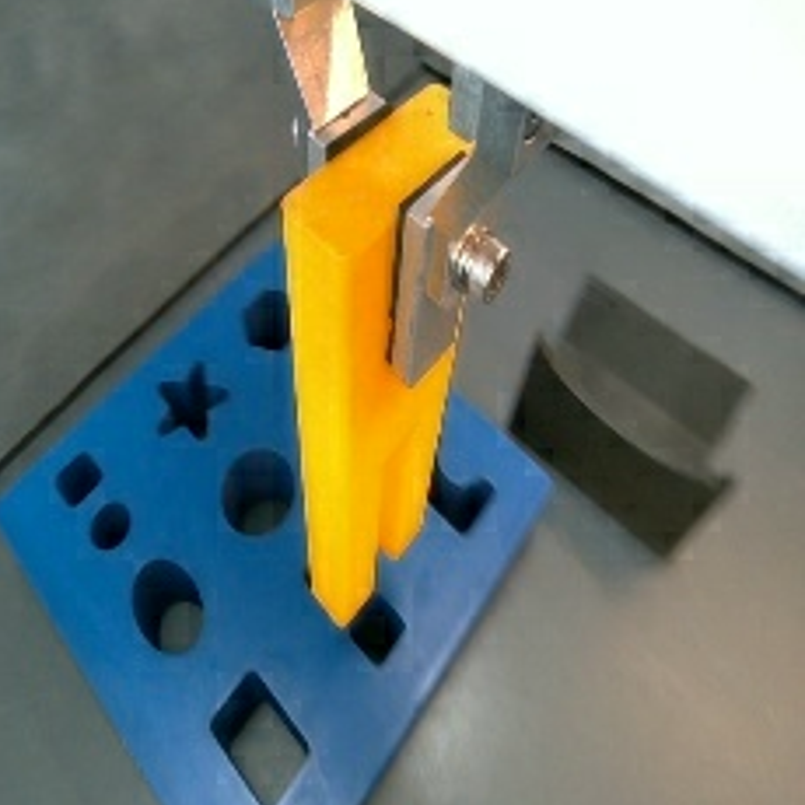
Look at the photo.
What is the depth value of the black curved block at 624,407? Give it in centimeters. 38.8 cm
